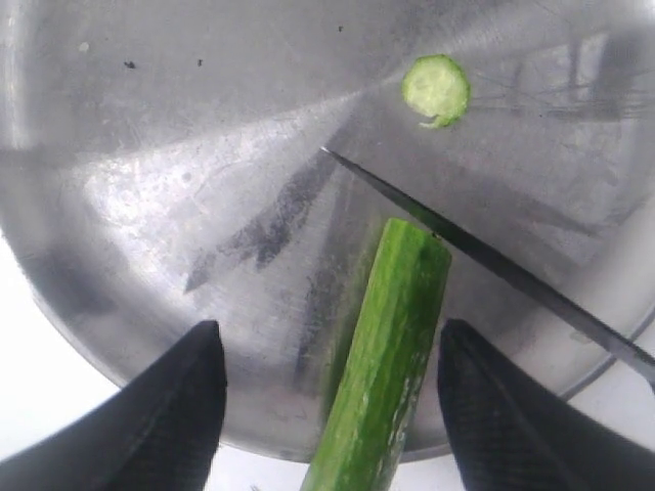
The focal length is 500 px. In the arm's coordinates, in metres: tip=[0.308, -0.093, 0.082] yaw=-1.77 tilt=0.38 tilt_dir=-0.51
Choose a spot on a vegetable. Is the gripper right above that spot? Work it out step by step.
Vegetable: at (389, 338)
Spot straight below the gripper: (311, 314)
Offset right in the picture ≈ 0.017 m
Offset up in the picture ≈ 0.001 m
Picture right, in the arm's axes = (cos(yaw), sin(yaw)) = (cos(-1.77), sin(-1.77)) = (-0.198, -0.980)
Picture up, in the arm's axes = (-sin(yaw), cos(yaw)) = (0.980, -0.198)
Move = offset right · picture right + offset up · picture up = 0.017 · (-0.198, -0.980) + 0.001 · (0.980, -0.198) = (-0.002, -0.017) m
New position = tip + move = (0.308, -0.093) + (-0.002, -0.017) = (0.306, -0.110) m
Length of the move = √((-0.002)² + (-0.017)²) = 0.017 m
Lined up (within 0.02 m)? 0.017 < 0.02, so yes
